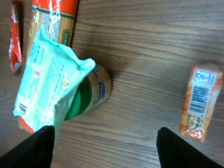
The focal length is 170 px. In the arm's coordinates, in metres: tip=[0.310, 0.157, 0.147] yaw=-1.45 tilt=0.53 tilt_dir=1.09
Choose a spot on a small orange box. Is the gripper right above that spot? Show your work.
Small orange box: at (200, 103)
Where the gripper would land: (157, 84)
Offset right in the image ≈ 0.052 m
Offset up in the image ≈ -0.004 m
Image right, in the arm's axes = (cos(yaw), sin(yaw)) = (cos(-1.45), sin(-1.45)) = (0.121, -0.993)
Image up, in the arm's axes = (-sin(yaw), cos(yaw)) = (0.993, 0.121)
Move = offset right · image right + offset up · image up = 0.052 · (0.121, -0.993) + (-0.004) · (0.993, 0.121) = (0.002, -0.052) m
Goal = tip + move = (0.310, 0.157) + (0.002, -0.052) = (0.312, 0.105) m
Length of the move = √(0.002² + (-0.052)²) = 0.052 m
Lined up (within 0.02 m)? 0.052 ≥ 0.02, so no
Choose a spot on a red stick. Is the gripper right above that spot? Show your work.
Red stick: at (16, 33)
Where the gripper would land: (157, 84)
Offset right in the image ≈ -0.268 m
Offset up in the image ≈ 0.078 m
Image right, in the arm's axes = (cos(yaw), sin(yaw)) = (cos(-1.45), sin(-1.45)) = (0.121, -0.993)
Image up, in the arm's axes = (-sin(yaw), cos(yaw)) = (0.993, 0.121)
Move = offset right · image right + offset up · image up = -0.268 · (0.121, -0.993) + 0.078 · (0.993, 0.121) = (0.045, 0.276) m
Goal = tip + move = (0.310, 0.157) + (0.045, 0.276) = (0.355, 0.433) m
Length of the move = √(0.045² + 0.276²) = 0.280 m
Lined up (within 0.02 m)? 0.280 ≥ 0.02, so no
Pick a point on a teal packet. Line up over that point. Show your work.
Teal packet: at (47, 78)
Where the gripper would land: (157, 84)
Offset right in the image ≈ -0.092 m
Offset up in the image ≈ 0.017 m
Image right, in the arm's axes = (cos(yaw), sin(yaw)) = (cos(-1.45), sin(-1.45)) = (0.121, -0.993)
Image up, in the arm's axes = (-sin(yaw), cos(yaw)) = (0.993, 0.121)
Move = offset right · image right + offset up · image up = -0.092 · (0.121, -0.993) + 0.017 · (0.993, 0.121) = (0.006, 0.093) m
Goal = tip + move = (0.310, 0.157) + (0.006, 0.093) = (0.316, 0.250) m
Length of the move = √(0.006² + 0.093²) = 0.093 m
Lined up before moving (within 0.02 m)? 0.093 ≥ 0.02, so no
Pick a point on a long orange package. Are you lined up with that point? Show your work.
Long orange package: at (53, 7)
Where the gripper would land: (157, 84)
Offset right in the image ≈ -0.150 m
Offset up in the image ≈ 0.110 m
Image right, in the arm's axes = (cos(yaw), sin(yaw)) = (cos(-1.45), sin(-1.45)) = (0.121, -0.993)
Image up, in the arm's axes = (-sin(yaw), cos(yaw)) = (0.993, 0.121)
Move = offset right · image right + offset up · image up = -0.150 · (0.121, -0.993) + 0.110 · (0.993, 0.121) = (0.091, 0.162) m
Goal = tip + move = (0.310, 0.157) + (0.091, 0.162) = (0.401, 0.319) m
Length of the move = √(0.091² + 0.162²) = 0.186 m
Lined up (within 0.02 m)? 0.186 ≥ 0.02, so no
